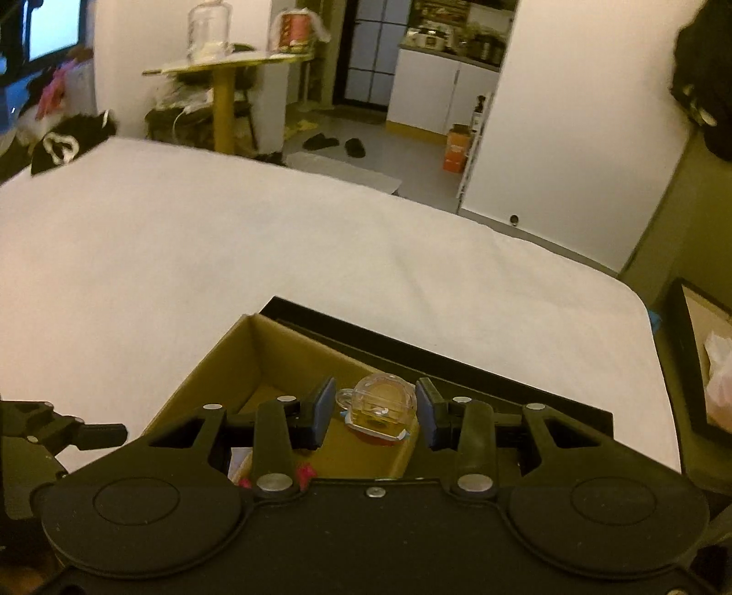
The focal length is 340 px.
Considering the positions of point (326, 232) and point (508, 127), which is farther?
point (508, 127)

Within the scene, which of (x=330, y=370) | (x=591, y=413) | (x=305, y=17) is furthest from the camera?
(x=305, y=17)

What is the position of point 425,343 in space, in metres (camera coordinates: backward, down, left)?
(-0.392, 0.046, -0.058)

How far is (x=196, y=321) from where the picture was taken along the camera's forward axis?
358mm

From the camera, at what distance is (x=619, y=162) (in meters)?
1.09

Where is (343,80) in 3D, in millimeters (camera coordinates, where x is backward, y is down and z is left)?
(-2742, -2115, 299)

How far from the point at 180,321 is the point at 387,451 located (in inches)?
10.67

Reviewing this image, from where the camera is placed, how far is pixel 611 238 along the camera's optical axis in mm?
1313

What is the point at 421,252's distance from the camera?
52.3cm

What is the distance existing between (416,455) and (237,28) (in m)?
1.91

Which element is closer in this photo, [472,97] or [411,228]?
[411,228]

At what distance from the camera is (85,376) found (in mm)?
270

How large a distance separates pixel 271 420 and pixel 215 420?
0.01m

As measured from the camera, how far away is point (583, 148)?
3.708 feet

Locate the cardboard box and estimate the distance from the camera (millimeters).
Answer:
(256, 362), 283 millimeters

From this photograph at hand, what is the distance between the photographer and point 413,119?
2.37 m

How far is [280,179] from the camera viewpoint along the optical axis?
2.092 ft

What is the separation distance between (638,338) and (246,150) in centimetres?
179.4

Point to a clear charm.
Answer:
[379,403]
